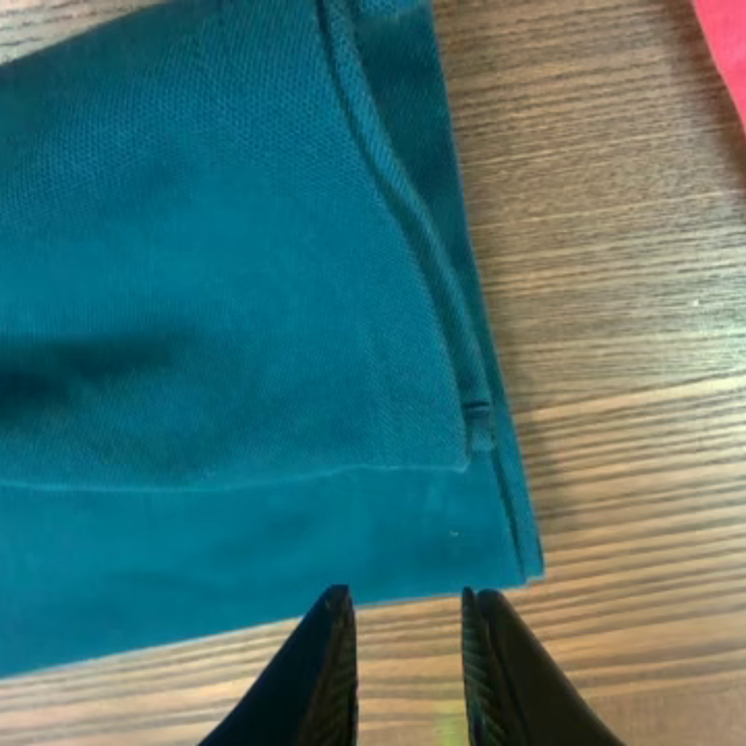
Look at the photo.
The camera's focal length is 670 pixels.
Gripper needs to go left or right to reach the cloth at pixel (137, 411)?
left
